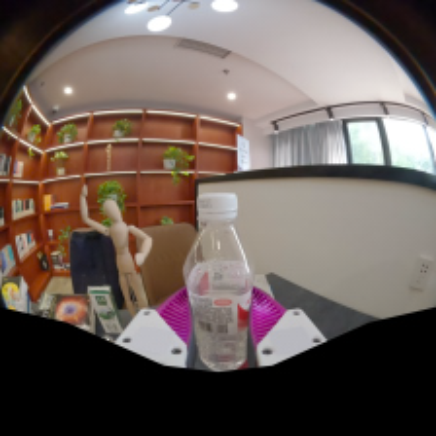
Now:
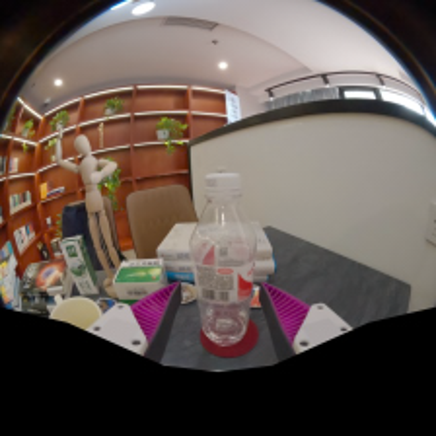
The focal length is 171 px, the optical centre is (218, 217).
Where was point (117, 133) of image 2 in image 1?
[125, 157]
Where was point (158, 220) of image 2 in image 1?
[166, 257]
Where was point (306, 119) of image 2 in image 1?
[314, 181]
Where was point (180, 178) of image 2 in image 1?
[184, 209]
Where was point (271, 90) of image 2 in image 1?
[276, 123]
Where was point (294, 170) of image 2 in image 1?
[298, 226]
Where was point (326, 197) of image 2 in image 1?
[324, 253]
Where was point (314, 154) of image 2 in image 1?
[317, 215]
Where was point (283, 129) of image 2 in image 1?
[291, 187]
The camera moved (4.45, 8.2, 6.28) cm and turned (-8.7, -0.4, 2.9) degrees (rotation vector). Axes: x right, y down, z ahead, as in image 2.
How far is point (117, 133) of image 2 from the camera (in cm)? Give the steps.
Match in image 1: (125, 157)
Lens distortion: too large to triangulate
Estimated depth: about 174.6 cm
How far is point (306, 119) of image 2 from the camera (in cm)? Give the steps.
Match in image 1: (314, 181)
Lens distortion: too large to triangulate
Estimated depth: about 38.3 cm
